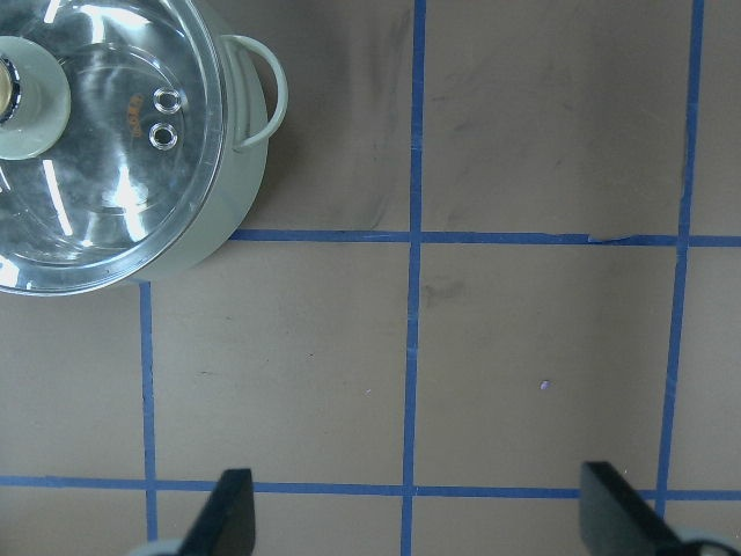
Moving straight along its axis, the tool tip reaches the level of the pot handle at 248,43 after 20cm.
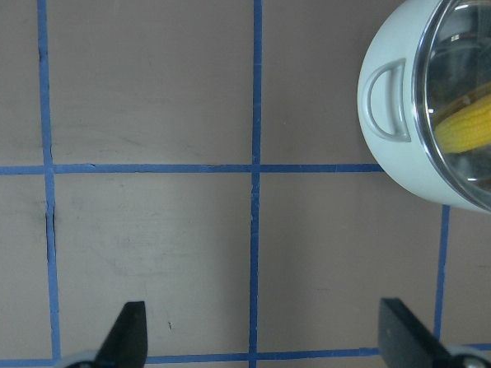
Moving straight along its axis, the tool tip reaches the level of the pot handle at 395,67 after 18cm.
